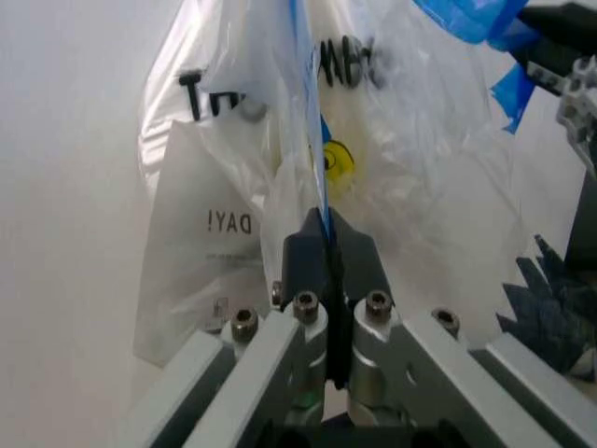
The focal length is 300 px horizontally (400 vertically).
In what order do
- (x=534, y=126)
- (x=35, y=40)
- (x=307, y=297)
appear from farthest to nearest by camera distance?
(x=534, y=126)
(x=35, y=40)
(x=307, y=297)

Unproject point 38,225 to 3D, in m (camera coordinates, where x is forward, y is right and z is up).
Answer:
(0.277, -0.240, 0.000)

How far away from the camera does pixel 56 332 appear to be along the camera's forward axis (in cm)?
30.8

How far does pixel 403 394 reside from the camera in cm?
7.8

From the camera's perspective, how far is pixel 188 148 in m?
0.27

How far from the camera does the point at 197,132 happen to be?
0.27m

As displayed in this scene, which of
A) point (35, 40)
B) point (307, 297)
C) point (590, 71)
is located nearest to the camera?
point (307, 297)

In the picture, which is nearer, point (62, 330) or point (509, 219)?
point (62, 330)

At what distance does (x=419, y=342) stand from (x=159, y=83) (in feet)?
0.89

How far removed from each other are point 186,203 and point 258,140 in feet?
0.26

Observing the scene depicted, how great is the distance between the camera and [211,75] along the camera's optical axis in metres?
0.26

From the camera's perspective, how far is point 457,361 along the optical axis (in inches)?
2.59

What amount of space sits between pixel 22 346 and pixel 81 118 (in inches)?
7.43

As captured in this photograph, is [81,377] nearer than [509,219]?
Yes

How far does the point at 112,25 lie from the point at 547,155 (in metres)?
0.58

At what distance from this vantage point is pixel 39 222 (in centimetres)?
27.7

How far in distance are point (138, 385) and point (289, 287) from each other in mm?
339

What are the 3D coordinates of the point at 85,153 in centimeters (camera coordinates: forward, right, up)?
(27.3, -19.3, 5.0)

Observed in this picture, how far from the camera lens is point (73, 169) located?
273 millimetres

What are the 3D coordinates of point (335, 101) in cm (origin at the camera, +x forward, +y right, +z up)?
(28.7, 3.7, 8.9)

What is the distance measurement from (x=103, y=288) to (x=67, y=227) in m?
0.06

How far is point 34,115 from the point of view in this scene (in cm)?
25.4

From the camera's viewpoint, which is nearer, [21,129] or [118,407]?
[21,129]
